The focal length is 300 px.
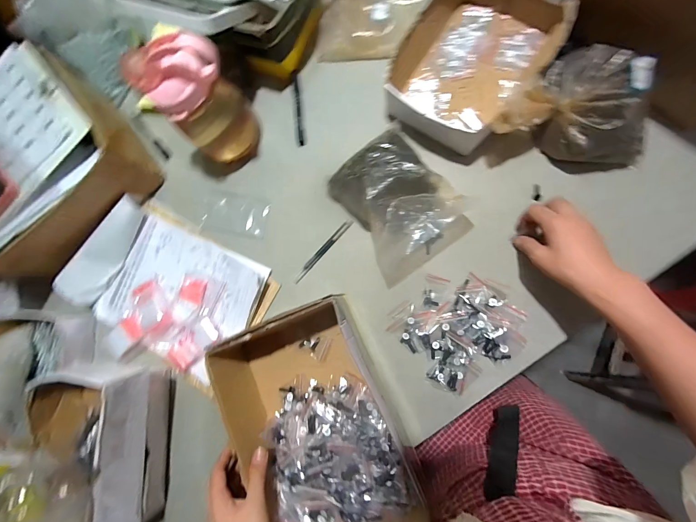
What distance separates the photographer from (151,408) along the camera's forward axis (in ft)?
1.515

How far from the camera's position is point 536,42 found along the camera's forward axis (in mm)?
478

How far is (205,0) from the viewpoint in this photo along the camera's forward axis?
42.0 cm

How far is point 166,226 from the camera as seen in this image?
21.26 inches

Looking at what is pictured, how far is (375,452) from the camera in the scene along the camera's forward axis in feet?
1.372

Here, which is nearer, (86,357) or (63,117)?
(63,117)

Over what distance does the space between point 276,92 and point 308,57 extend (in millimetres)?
82

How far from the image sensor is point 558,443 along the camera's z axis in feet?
1.351

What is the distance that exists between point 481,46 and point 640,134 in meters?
0.261

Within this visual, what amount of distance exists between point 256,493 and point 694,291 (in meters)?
1.300

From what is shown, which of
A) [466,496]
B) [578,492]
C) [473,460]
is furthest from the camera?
[473,460]

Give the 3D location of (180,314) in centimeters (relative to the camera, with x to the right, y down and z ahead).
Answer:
(-28.5, 9.1, 51.5)

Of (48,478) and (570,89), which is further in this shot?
(48,478)

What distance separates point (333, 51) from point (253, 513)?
2.253ft

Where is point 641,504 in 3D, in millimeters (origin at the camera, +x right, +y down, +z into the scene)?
(309, 257, 316)

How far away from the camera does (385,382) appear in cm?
45.7

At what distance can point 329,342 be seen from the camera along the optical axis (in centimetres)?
47.4

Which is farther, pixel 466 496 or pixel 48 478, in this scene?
pixel 48 478

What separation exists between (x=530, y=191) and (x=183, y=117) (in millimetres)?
507

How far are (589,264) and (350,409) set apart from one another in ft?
1.173

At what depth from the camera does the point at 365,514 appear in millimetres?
405

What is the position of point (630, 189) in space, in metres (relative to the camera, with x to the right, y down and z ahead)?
(0.410, -0.104, 0.437)

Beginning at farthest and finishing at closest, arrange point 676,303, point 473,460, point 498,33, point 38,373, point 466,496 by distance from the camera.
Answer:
1. point 676,303
2. point 38,373
3. point 498,33
4. point 473,460
5. point 466,496
